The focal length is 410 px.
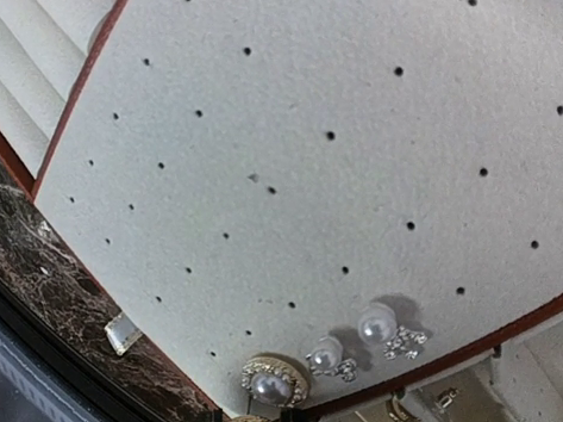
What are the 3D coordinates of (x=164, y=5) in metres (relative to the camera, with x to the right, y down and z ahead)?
(-0.019, -0.036, 0.062)

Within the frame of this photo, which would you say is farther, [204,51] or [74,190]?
[74,190]

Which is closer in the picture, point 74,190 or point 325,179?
point 325,179

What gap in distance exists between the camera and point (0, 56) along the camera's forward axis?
8.7cm

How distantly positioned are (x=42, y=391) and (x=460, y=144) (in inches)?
10.97

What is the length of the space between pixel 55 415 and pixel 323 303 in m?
0.26

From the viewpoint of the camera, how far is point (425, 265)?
0.208ft

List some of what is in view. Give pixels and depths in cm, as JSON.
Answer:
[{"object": "studs", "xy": [326, 352], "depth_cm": 7.1}]

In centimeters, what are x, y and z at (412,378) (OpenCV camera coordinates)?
(2.7, 3.3, 7.4)

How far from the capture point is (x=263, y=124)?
0.212ft

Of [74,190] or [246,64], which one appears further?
[74,190]

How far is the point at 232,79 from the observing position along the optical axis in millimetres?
64

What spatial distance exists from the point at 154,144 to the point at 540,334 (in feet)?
0.31

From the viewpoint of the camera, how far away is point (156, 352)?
0.14m

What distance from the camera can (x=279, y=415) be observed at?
0.291ft

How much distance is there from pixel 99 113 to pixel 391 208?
60mm

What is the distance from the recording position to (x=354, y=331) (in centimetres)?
7.4

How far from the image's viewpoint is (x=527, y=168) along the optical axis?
0.05 metres
